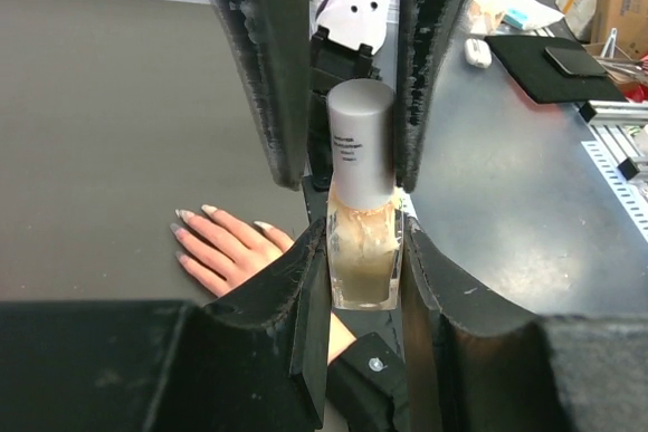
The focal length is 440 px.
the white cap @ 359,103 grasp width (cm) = 1.3
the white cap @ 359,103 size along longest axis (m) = 0.031
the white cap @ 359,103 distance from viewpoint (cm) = 9.5
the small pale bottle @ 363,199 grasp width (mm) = 18
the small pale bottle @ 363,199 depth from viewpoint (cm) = 10.6
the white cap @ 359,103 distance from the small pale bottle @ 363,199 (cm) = 2.4
